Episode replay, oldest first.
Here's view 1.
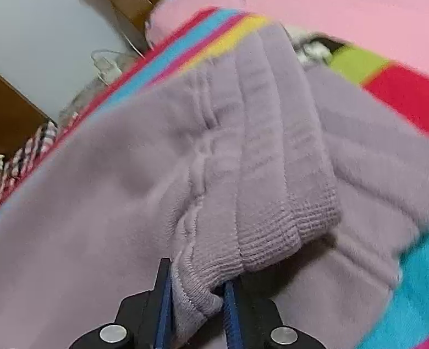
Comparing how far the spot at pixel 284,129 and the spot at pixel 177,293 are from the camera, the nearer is the spot at pixel 177,293.
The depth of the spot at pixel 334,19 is 42.1 centimetres.
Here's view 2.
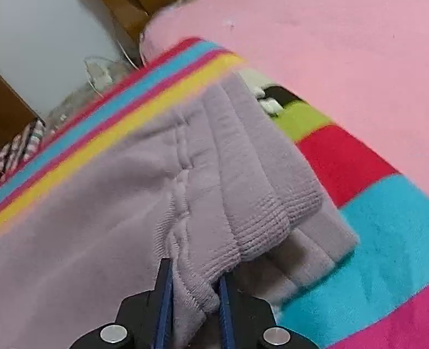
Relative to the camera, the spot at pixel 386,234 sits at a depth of 14.6 centimetres.
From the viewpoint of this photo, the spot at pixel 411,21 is 40.6 centimetres away.
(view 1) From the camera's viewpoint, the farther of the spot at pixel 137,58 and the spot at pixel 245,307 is the spot at pixel 137,58.
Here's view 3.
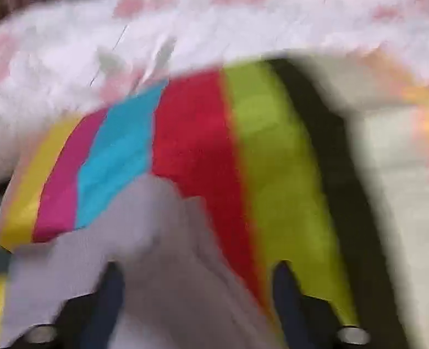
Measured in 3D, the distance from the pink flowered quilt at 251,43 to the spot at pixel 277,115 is 26.5 centimetres.
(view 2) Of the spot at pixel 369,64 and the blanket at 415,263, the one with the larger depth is the spot at pixel 369,64.
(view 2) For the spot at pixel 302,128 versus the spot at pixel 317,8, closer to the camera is the spot at pixel 302,128.
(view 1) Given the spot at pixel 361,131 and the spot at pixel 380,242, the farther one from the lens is the spot at pixel 361,131.
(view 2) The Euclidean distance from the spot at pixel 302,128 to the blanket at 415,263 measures 13.0 centimetres.
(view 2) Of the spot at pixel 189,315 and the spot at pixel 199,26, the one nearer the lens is the spot at pixel 189,315.
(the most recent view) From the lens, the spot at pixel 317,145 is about 21.9 centimetres away.
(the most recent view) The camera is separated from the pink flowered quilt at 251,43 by 46.4 centimetres.
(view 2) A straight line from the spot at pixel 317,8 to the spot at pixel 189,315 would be 64.1 centimetres long.
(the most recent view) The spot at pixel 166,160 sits 23.9 centimetres from the camera.
